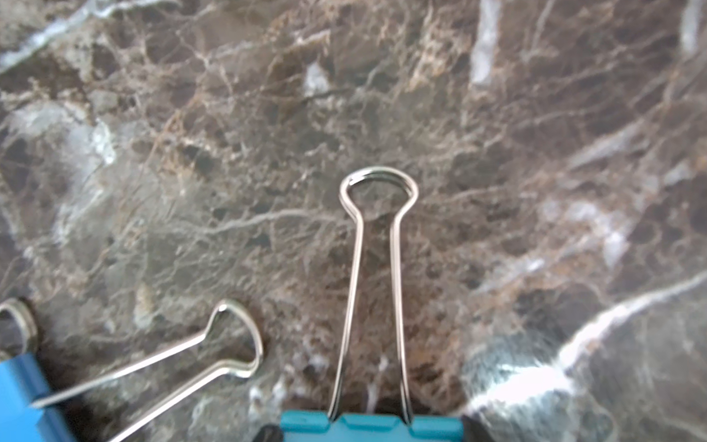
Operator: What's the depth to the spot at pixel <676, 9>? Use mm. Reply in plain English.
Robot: From the lens, the spot at pixel <676, 9> is about 89 millimetres away.
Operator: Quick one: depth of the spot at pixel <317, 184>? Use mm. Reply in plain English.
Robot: The image puts the spot at pixel <317, 184> at a depth of 99 millimetres.
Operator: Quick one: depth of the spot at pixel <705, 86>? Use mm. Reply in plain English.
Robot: The spot at pixel <705, 86> has a depth from the camera of 88 millimetres.
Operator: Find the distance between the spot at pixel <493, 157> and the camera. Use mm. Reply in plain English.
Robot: Relative to the camera, the spot at pixel <493, 157> sits at a depth of 94 millimetres.
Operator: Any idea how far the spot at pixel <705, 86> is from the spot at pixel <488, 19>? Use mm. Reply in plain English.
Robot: The Euclidean distance from the spot at pixel <705, 86> to the spot at pixel <488, 19> measures 59 millimetres.
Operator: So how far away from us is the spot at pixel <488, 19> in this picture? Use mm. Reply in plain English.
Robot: The spot at pixel <488, 19> appears at a camera distance of 95 millimetres.
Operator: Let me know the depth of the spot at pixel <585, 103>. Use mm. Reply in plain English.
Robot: From the lens, the spot at pixel <585, 103> is about 91 millimetres away.
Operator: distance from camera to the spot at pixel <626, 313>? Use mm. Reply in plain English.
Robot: From where the picture was taken, the spot at pixel <626, 313> is about 89 millimetres away.
